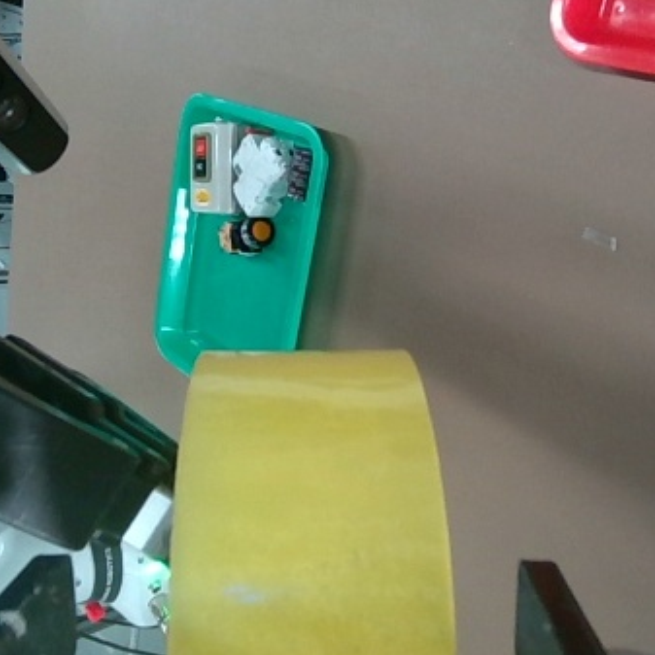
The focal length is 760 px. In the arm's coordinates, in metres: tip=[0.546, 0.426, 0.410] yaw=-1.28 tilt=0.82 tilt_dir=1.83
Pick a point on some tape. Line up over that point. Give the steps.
Tape: pixel (311, 644)
Going straight down, the gripper lands at: (303, 575)
Gap right in the image ≈ 0.020 m
Gap up in the image ≈ -0.002 m
Image right, in the arm's axes = (cos(yaw), sin(yaw)) = (cos(-1.28), sin(-1.28)) = (0.287, -0.958)
Image up, in the arm's axes = (-sin(yaw), cos(yaw)) = (0.958, 0.287)
Move = gap right × image right + gap up × image up = 0.020 × (0.287, -0.958) + (-0.002) × (0.958, 0.287) = (0.004, -0.020) m
New position = tip + move = (0.546, 0.426) + (0.004, -0.020) = (0.550, 0.406) m
Length of the move = √(0.004² + (-0.020)²) = 0.02040 m
Lined up already (within 0.02 m)? 0.02040 ≥ 0.02, so no
